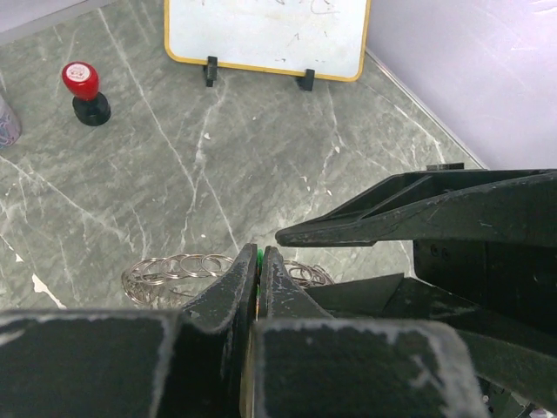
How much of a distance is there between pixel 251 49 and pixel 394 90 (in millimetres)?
267

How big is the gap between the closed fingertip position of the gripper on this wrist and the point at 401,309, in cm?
5.9

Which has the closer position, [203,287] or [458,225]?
[458,225]

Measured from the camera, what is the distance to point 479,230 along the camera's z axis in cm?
11.8

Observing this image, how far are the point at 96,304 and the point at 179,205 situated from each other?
0.472ft

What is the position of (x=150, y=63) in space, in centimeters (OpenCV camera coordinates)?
(-18.0, -21.1, 48.1)

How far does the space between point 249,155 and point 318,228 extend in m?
0.34

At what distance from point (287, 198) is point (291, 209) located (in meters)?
0.02

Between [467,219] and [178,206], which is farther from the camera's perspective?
[178,206]

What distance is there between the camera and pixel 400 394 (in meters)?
0.03

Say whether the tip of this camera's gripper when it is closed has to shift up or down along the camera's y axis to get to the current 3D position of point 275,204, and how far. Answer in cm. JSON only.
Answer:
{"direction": "up", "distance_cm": 2.8}

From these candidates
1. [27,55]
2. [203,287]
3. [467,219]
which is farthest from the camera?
[27,55]

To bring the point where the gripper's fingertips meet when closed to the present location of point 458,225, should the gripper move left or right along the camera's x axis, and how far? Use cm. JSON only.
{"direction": "right", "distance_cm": 6.4}

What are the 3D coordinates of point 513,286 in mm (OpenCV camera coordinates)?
(94, 30, 135)

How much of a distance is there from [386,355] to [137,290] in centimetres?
39.3

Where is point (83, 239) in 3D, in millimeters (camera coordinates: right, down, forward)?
(-218, 32, 381)

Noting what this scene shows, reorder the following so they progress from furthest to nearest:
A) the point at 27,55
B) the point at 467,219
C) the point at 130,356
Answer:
the point at 27,55
the point at 467,219
the point at 130,356

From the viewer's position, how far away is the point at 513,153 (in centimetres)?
59.6

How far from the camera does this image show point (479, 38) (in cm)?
52.5

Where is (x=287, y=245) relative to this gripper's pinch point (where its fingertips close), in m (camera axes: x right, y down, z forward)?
(0.003, -0.003, 0.010)

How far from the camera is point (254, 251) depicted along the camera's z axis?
13.0 cm

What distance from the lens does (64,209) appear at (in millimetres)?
387

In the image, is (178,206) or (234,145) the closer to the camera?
(178,206)

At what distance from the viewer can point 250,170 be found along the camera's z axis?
1.533 ft

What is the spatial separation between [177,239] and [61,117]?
214 millimetres

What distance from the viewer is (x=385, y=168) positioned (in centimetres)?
53.2

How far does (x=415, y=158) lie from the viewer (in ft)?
1.83
